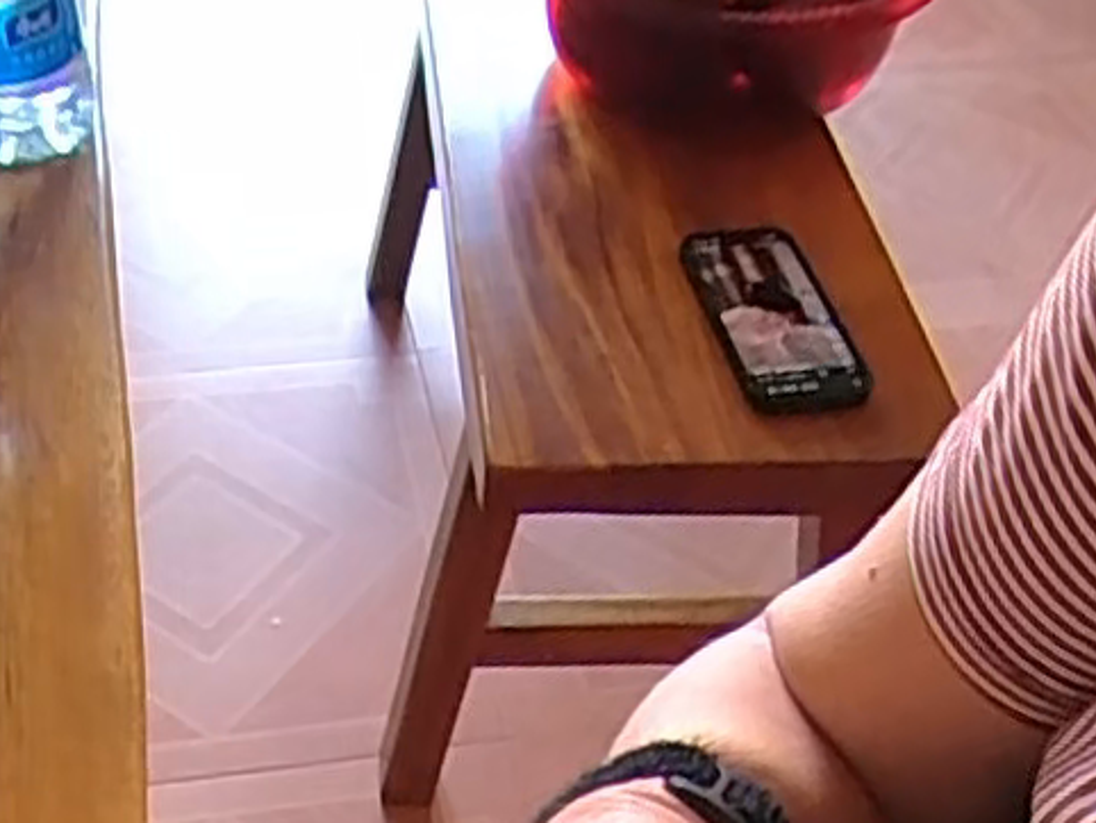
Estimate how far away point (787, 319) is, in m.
0.93
